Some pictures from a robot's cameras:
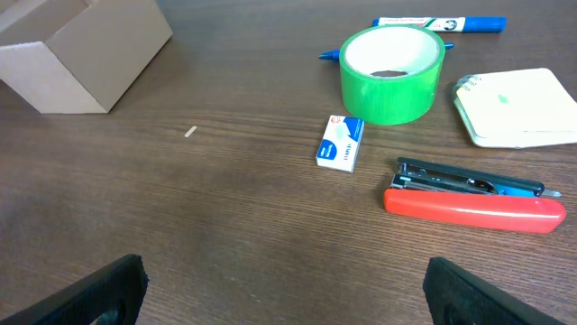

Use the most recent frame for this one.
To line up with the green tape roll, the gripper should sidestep right.
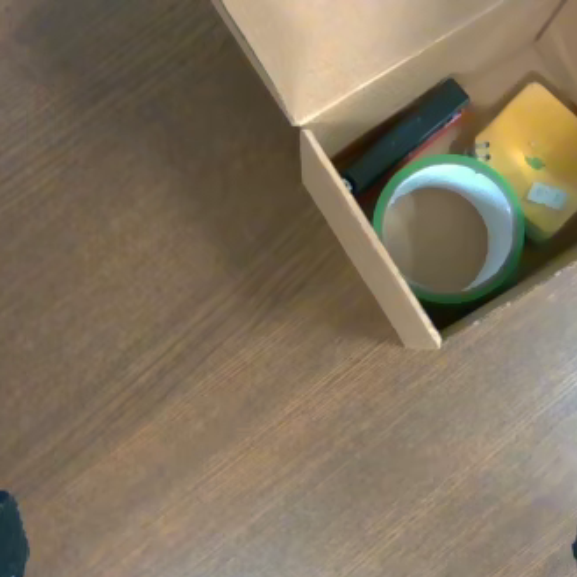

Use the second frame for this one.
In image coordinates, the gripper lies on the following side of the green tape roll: left.
